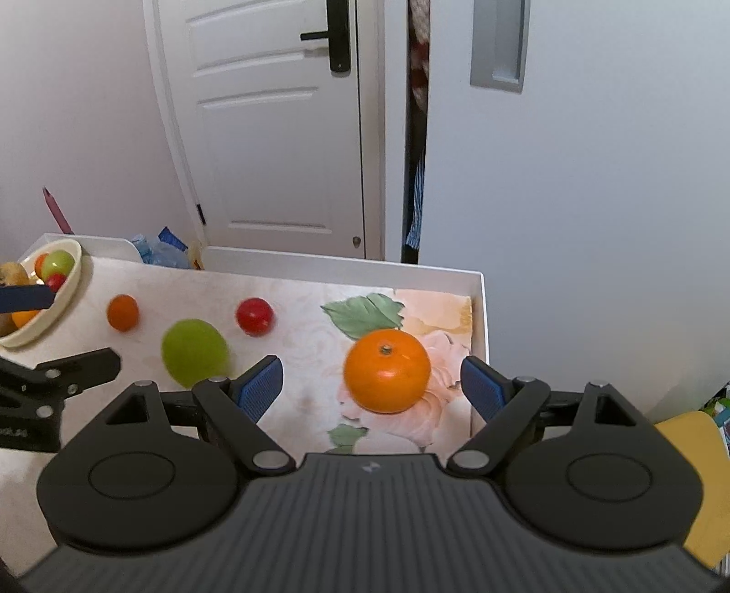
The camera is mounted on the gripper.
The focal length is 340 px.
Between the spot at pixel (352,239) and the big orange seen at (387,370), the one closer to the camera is the big orange seen at (387,370).
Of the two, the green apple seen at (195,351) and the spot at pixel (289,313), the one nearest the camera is the green apple seen at (195,351).
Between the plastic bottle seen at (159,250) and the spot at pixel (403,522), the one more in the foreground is the spot at pixel (403,522).
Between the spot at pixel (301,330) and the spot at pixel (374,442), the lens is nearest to the spot at pixel (374,442).
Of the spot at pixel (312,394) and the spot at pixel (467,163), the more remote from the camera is the spot at pixel (467,163).
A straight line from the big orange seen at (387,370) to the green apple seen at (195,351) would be 132 millimetres long.
